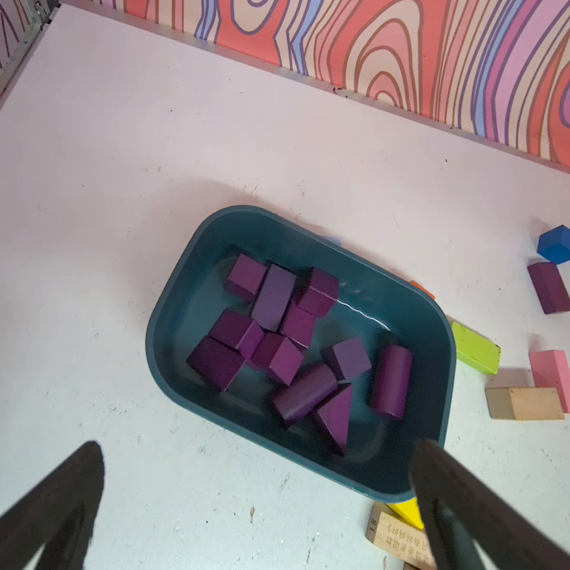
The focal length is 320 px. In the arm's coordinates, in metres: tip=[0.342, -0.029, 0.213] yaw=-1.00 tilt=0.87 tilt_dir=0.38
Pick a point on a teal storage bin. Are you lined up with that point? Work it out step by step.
Teal storage bin: at (384, 311)
Where the gripper would land, going straight down: (206, 432)
Error right in the picture ≈ 0.172 m
Error up in the picture ≈ 0.103 m
Picture right, in the arm's axes = (cos(yaw), sin(yaw)) = (cos(-1.00), sin(-1.00)) = (0.540, -0.841)
Picture up, in the arm's axes = (-sin(yaw), cos(yaw)) = (0.841, 0.540)
Move = error right · picture right + error up · picture up = 0.172 · (0.540, -0.841) + 0.103 · (0.841, 0.540) = (0.180, -0.089) m
Target = tip + move = (0.342, -0.029) + (0.180, -0.089) = (0.522, -0.118) m
Length of the move = √(0.180² + (-0.089)²) = 0.201 m
Lined up (within 0.02 m)? 0.201 ≥ 0.02, so no
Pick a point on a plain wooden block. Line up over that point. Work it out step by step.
Plain wooden block: at (510, 402)
Where the gripper would land, going straight down: (206, 432)
Error right in the picture ≈ 0.291 m
Error up in the picture ≈ 0.021 m
Picture right, in the arm's axes = (cos(yaw), sin(yaw)) = (cos(-1.00), sin(-1.00)) = (0.540, -0.841)
Picture up, in the arm's axes = (-sin(yaw), cos(yaw)) = (0.841, 0.540)
Move = error right · picture right + error up · picture up = 0.291 · (0.540, -0.841) + 0.021 · (0.841, 0.540) = (0.175, -0.233) m
Target = tip + move = (0.342, -0.029) + (0.175, -0.233) = (0.517, -0.262) m
Length of the move = √(0.175² + (-0.233)²) = 0.291 m
Lined up to begin with (within 0.02 m)? 0.291 ≥ 0.02, so no
